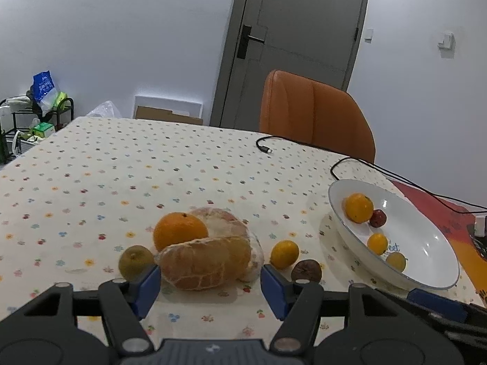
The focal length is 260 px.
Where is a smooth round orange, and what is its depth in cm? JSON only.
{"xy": [180, 232], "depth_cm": 19.6}
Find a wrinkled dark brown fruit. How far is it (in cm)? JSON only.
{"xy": [306, 270], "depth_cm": 19.6}
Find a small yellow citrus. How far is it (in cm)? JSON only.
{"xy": [284, 253], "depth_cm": 21.3}
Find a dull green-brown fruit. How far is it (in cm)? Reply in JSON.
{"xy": [136, 262], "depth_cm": 17.2}
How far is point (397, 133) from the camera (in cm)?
104.0
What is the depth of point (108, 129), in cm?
43.1
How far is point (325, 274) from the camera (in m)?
0.220
